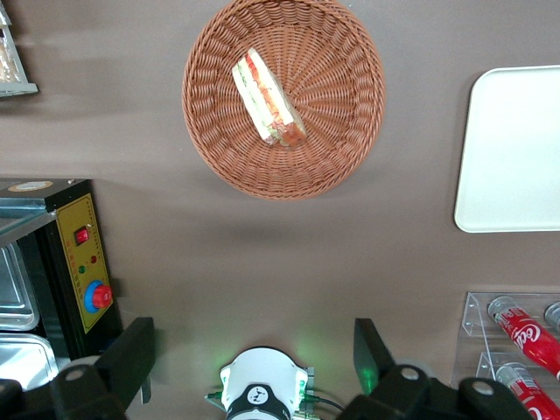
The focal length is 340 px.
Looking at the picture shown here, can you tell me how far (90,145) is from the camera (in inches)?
22.93

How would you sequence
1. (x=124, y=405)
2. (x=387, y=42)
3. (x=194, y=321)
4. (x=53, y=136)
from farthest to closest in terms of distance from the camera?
(x=194, y=321) > (x=53, y=136) > (x=387, y=42) > (x=124, y=405)

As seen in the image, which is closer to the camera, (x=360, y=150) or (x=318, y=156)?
(x=360, y=150)

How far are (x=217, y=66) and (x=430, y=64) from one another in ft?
1.058

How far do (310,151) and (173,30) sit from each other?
27.9 centimetres

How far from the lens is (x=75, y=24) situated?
51.7cm

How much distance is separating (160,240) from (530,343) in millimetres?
658

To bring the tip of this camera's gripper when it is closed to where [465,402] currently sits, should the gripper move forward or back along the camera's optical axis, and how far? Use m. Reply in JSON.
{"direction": "back", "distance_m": 0.070}

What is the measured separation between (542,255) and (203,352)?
68.8 centimetres

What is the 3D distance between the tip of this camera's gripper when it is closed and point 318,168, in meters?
0.413

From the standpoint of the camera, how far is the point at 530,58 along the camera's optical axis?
49.9 centimetres

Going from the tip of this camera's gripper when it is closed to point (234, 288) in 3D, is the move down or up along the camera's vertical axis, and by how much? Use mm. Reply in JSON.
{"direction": "down", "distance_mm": 93}

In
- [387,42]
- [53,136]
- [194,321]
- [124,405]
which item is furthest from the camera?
[194,321]

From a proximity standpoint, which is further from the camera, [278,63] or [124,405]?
[278,63]

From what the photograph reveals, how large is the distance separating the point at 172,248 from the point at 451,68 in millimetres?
562

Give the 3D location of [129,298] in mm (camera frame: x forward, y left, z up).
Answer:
(691, 312, -172)

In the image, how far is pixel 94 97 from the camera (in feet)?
1.816

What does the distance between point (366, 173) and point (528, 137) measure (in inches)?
10.21

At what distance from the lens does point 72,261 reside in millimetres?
549

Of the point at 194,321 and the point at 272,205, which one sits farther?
the point at 194,321

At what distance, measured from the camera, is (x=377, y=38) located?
0.502 metres

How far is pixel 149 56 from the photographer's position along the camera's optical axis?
1.729 ft

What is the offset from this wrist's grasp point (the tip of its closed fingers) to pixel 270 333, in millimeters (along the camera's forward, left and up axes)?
(539, 12, -195)

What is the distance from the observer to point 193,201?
1.999 ft

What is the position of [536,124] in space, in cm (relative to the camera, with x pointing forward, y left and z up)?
(53.0, -40.0, 14.1)

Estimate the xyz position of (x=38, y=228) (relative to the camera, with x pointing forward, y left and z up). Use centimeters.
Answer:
(49.2, 35.7, -2.1)

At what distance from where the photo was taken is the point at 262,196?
1.767 feet
